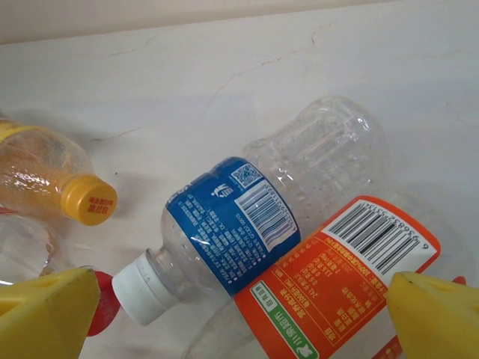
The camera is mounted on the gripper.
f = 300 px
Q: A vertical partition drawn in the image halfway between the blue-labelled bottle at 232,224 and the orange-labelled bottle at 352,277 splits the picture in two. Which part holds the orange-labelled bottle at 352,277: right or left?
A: right
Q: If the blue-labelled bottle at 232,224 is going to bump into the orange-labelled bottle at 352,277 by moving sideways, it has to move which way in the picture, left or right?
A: right
